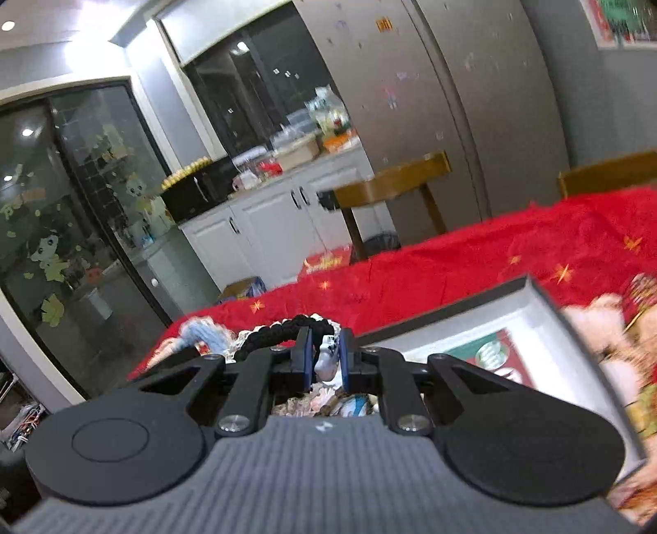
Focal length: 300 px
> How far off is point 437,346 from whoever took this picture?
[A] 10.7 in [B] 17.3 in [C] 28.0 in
[A]
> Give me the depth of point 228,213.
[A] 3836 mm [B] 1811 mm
[B]
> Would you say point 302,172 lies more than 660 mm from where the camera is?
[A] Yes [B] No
[A]
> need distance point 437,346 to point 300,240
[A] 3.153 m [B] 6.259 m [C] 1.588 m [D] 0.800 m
[C]
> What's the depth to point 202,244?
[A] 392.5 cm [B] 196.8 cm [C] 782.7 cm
[B]
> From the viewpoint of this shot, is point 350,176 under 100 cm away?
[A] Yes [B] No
[B]
